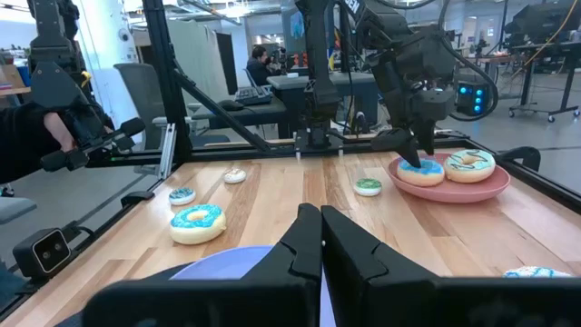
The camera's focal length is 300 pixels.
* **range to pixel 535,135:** 2944 mm
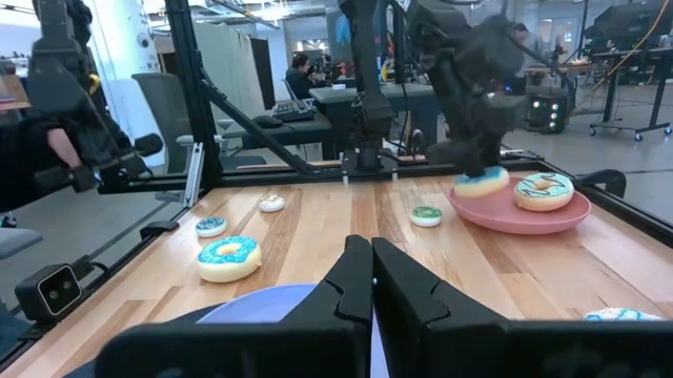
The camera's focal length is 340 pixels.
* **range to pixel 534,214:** 517 mm
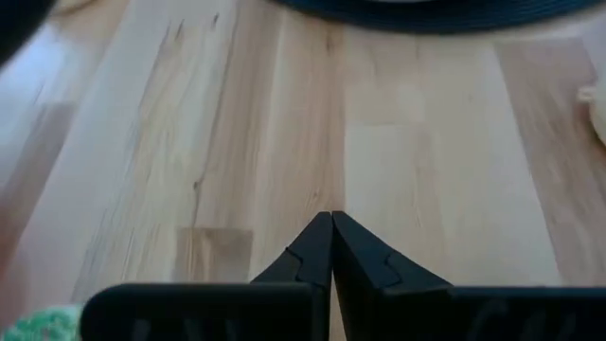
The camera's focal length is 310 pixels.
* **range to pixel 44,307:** 145 mm
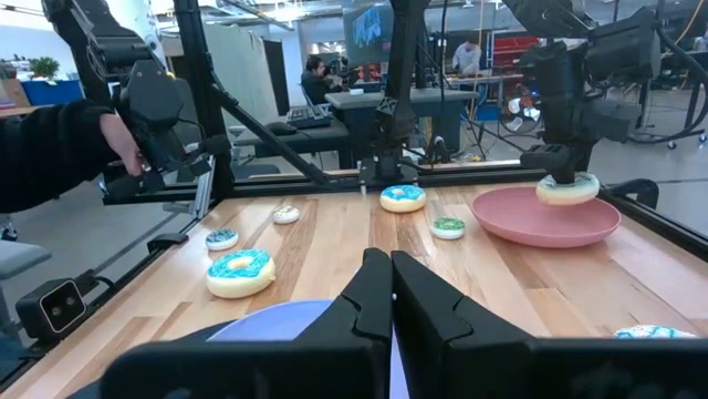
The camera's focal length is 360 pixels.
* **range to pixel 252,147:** 1054 mm
